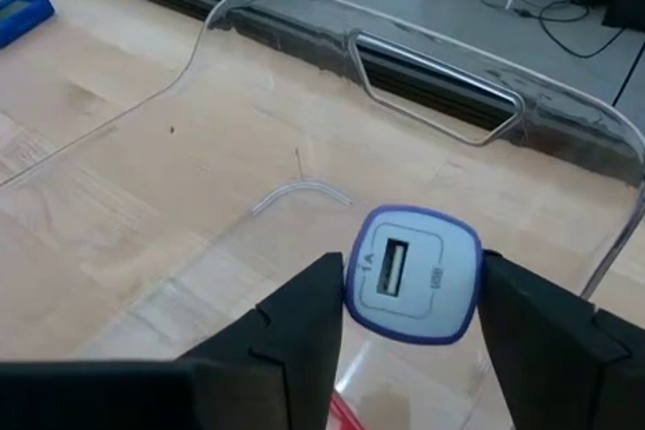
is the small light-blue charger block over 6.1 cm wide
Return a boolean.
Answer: False
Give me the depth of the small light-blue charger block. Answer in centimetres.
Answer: 9.7 cm.
